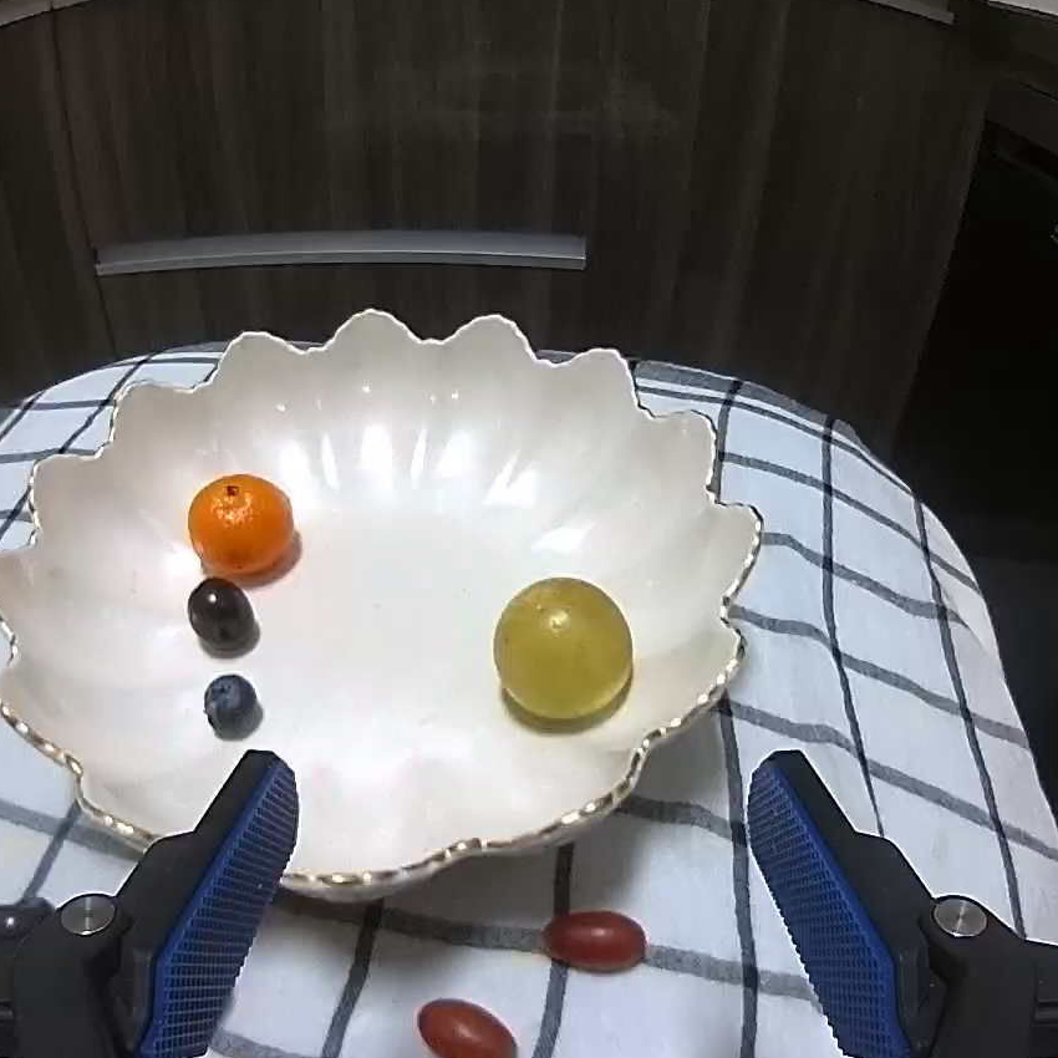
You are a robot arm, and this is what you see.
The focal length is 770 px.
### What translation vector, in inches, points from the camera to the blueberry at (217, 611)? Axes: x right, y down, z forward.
(-4.6, 0.9, 10.9)

